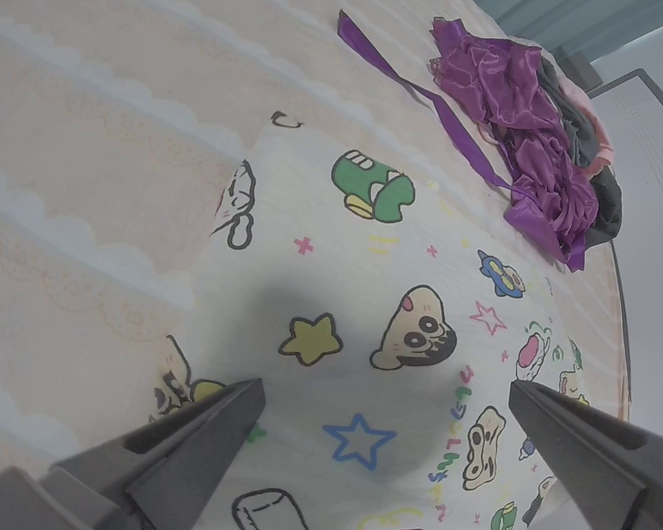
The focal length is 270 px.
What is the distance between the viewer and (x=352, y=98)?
18.2cm

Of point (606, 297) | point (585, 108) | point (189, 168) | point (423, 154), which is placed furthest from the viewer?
point (606, 297)

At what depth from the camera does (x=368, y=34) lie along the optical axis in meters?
0.218

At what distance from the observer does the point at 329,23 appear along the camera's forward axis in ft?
0.638

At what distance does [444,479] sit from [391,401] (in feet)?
0.177

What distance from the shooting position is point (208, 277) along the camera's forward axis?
4.30 inches

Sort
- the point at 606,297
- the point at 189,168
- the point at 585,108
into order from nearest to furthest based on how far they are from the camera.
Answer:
the point at 189,168, the point at 585,108, the point at 606,297

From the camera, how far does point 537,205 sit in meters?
0.244

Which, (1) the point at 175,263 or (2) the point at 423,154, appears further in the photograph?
(2) the point at 423,154

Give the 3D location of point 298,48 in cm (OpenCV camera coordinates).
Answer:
(-3.2, -16.1, 16.9)

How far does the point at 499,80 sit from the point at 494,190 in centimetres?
15.0

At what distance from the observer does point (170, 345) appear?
10.0 cm

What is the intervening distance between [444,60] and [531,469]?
1.318ft

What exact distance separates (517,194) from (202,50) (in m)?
0.328

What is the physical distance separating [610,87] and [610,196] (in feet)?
3.619

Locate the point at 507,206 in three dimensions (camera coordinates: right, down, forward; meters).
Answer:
(0.196, -0.067, 0.258)

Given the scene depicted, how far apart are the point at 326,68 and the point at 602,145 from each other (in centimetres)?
38.5

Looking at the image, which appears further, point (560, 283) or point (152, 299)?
point (560, 283)

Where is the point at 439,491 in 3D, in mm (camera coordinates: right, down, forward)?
(46, 109, 98)

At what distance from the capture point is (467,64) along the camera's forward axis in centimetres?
23.7

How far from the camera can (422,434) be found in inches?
3.97

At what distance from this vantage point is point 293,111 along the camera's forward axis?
6.11 inches

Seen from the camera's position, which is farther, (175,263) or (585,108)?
(585,108)
